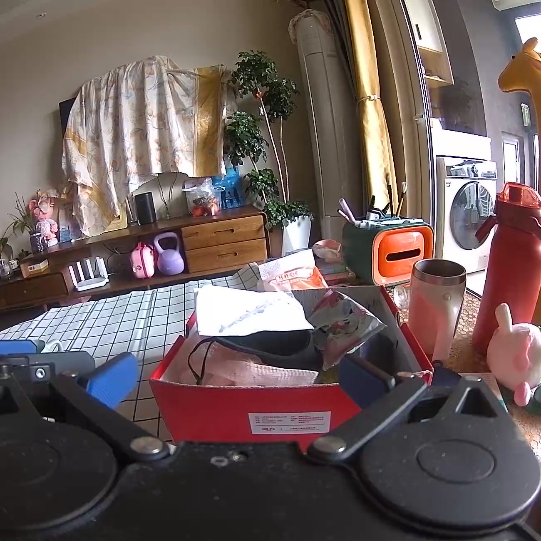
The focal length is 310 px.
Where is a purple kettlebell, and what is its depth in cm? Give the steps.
Position in the image: (170, 261)
Edge pixels: (163, 233), (173, 274)
Size in the image = √((173 − 163)² + (274 − 233)²) = 42 px
Physical size ≈ 26.6 cm
Depth = focal length × physical size / size in the image = 310 × 26.6 / 42 = 196.3 cm
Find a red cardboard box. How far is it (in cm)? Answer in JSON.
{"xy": [196, 412], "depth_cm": 28.8}
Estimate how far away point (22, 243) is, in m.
1.954
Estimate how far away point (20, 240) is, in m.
1.945
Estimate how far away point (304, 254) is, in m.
0.611
